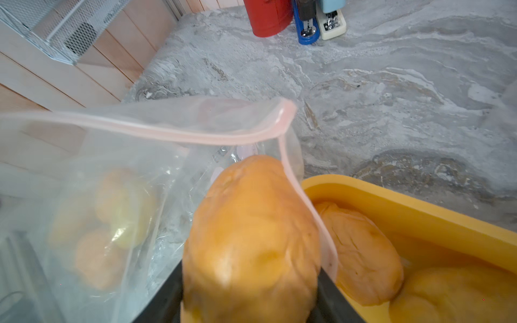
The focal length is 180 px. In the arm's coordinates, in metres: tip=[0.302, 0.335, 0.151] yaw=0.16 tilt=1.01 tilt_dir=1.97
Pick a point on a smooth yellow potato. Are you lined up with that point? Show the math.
Smooth yellow potato: at (252, 260)
Spot straight below the gripper: (249, 262)
Error right in the picture ≈ 0.014 m
Error up in the picture ≈ 0.001 m
Picture right, in the arm's axes = (cos(yaw), sin(yaw)) = (cos(0.16), sin(0.16)) = (0.987, 0.159)
Picture up, in the arm's axes = (-sin(yaw), cos(yaw)) = (-0.159, 0.987)
Move = error right × picture right + error up × picture up = 0.014 × (0.987, 0.159) + 0.001 × (-0.159, 0.987) = (0.014, 0.003) m
New position = tip + move = (0.302, 0.335) + (0.014, 0.003) = (0.316, 0.338) m
Length of the move = √(0.014² + 0.003²) = 0.014 m
Lined up (within 0.02 m)? 0.014 < 0.02, so yes
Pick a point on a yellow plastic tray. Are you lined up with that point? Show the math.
Yellow plastic tray: at (408, 218)
Spot straight below the gripper: (249, 262)
Error right in the picture ≈ 0.102 m
Error up in the picture ≈ 0.029 m
Picture right, in the arm's axes = (cos(yaw), sin(yaw)) = (cos(0.16), sin(0.16)) = (0.987, 0.159)
Picture up, in the arm's axes = (-sin(yaw), cos(yaw)) = (-0.159, 0.987)
Move = error right × picture right + error up × picture up = 0.102 × (0.987, 0.159) + 0.029 × (-0.159, 0.987) = (0.096, 0.045) m
New position = tip + move = (0.302, 0.335) + (0.096, 0.045) = (0.398, 0.380) m
Length of the move = √(0.096² + 0.045²) = 0.106 m
Lined up (within 0.02 m)? 0.106 ≥ 0.02, so no
